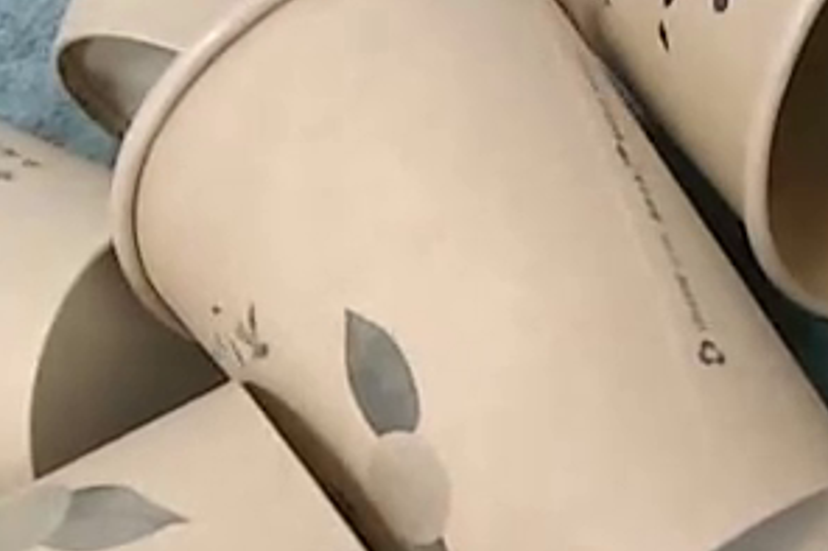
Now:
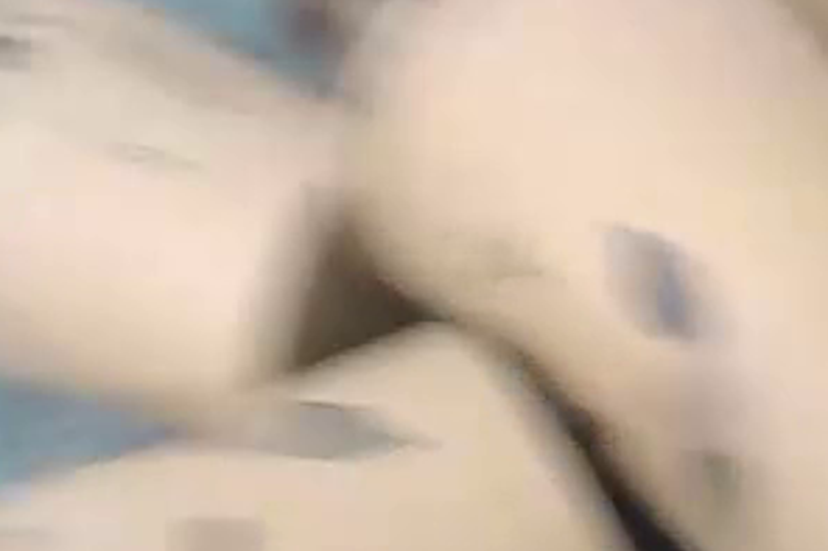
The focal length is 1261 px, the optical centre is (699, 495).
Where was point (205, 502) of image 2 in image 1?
out of view
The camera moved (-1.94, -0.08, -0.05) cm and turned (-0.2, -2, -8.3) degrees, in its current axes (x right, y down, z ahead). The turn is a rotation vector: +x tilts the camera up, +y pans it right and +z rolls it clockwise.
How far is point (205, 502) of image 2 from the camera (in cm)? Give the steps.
Match in image 1: out of view, so can't triangulate
Estimated depth ≈ 13.3 cm
